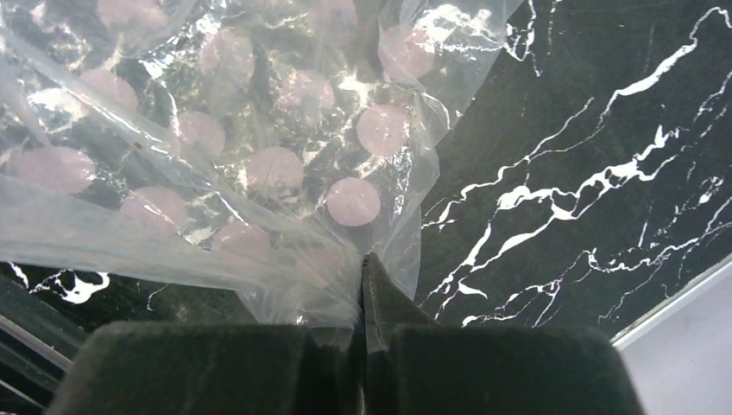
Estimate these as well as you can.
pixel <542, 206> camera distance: 23cm
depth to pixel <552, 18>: 19cm
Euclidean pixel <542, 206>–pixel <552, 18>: 10cm
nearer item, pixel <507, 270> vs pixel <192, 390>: pixel <192, 390>
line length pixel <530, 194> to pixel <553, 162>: 2cm
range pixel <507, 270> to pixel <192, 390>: 23cm
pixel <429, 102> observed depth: 20cm
